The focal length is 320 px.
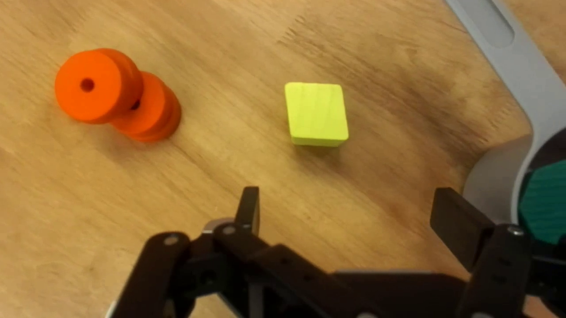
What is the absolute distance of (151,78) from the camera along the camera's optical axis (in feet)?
0.595

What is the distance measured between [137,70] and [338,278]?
0.500 ft

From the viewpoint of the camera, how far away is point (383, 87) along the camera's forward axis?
19.4cm

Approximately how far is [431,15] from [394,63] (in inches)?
1.43

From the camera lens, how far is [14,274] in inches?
7.91

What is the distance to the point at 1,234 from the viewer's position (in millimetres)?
203

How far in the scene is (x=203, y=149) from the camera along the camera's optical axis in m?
0.198

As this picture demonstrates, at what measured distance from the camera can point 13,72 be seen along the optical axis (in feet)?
0.681

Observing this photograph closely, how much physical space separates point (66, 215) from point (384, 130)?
0.659 feet

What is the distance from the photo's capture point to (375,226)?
0.190 m

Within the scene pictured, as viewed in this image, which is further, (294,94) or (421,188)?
(421,188)

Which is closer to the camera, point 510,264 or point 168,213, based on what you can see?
point 510,264

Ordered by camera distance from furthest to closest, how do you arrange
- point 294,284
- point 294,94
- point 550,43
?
1. point 550,43
2. point 294,94
3. point 294,284

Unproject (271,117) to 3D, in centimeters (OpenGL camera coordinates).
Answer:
(-0.8, 2.6, -19.7)

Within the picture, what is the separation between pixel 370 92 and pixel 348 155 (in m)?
0.040

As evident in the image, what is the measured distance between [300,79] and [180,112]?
0.076 metres

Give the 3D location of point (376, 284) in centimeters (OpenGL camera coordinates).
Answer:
(2.6, -3.5, -9.1)

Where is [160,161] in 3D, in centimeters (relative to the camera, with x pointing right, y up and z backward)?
(-7.6, -0.1, -19.9)

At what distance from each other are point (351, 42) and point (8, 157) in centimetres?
22.6

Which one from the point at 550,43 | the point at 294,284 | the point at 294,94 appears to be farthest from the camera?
the point at 550,43

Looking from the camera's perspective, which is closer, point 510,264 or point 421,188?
point 510,264

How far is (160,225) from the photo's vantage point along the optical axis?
197 mm

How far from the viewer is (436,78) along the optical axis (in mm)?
192
